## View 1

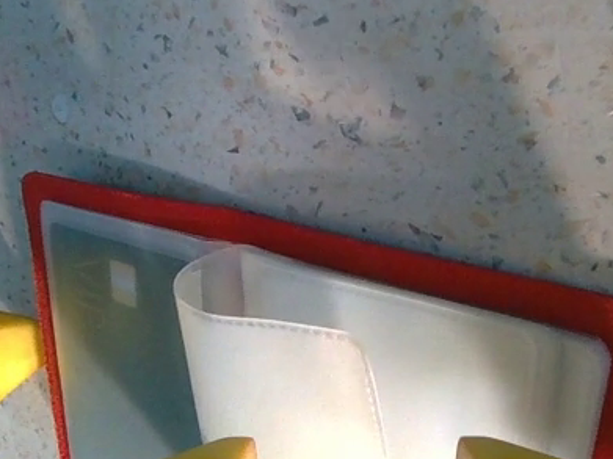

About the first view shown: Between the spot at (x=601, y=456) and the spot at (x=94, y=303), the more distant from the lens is the spot at (x=94, y=303).
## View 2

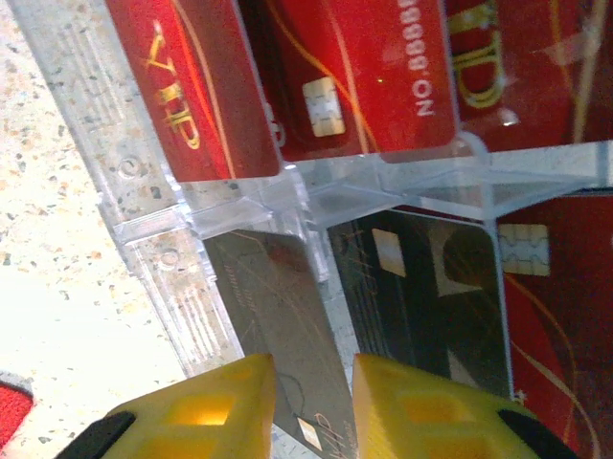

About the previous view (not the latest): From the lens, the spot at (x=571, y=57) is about 8.8 cm away.
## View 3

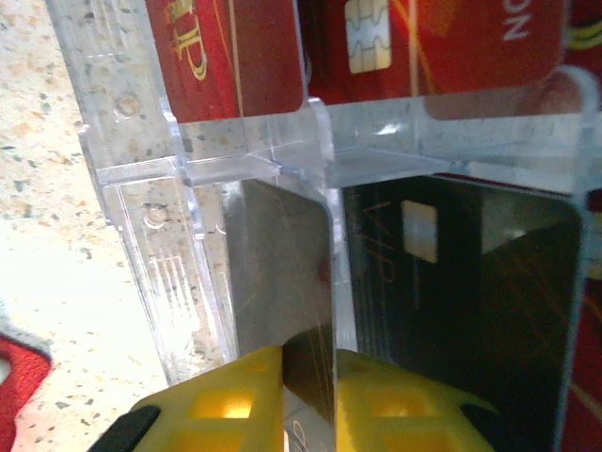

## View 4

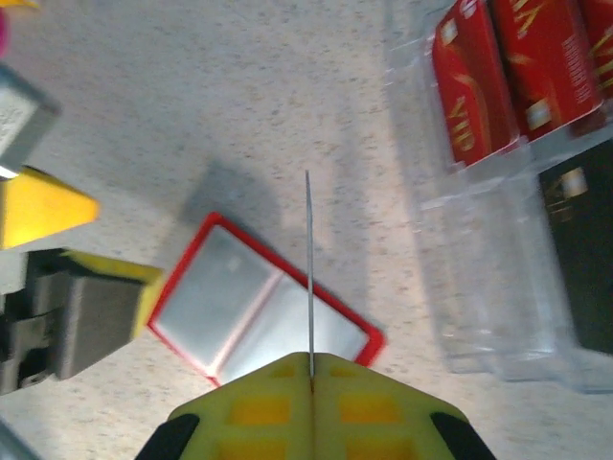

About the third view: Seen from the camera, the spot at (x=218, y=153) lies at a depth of 12.5 cm.
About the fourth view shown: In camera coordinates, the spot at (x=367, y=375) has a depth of 7.7 cm.
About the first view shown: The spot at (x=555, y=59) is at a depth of 8.9 cm.
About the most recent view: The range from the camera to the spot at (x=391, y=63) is 26.3 cm.
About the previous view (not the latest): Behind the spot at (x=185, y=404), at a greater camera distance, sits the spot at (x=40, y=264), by 5.9 cm.
